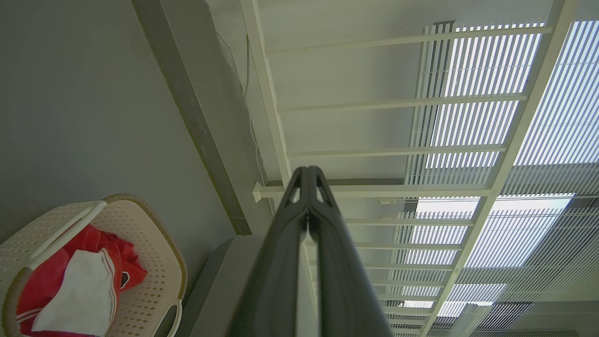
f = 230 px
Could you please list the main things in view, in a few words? Basket, slatted blinds, pale rails, gripper
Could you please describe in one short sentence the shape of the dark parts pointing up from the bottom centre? They are long and taper to narrow tips.
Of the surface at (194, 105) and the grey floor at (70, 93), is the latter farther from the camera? No.
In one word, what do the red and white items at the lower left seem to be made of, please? Fabric
